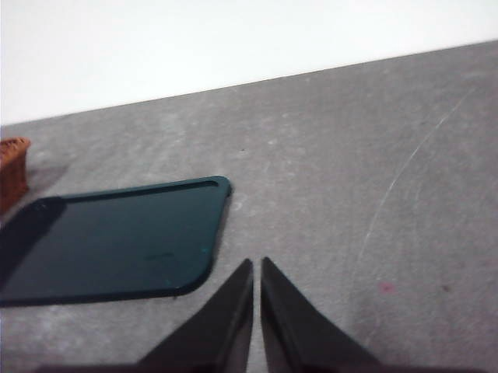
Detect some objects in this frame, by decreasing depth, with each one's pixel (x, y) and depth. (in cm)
1. brown wicker basket: [13, 185]; 45.8 cm
2. dark green tray: [159, 239]; 33.6 cm

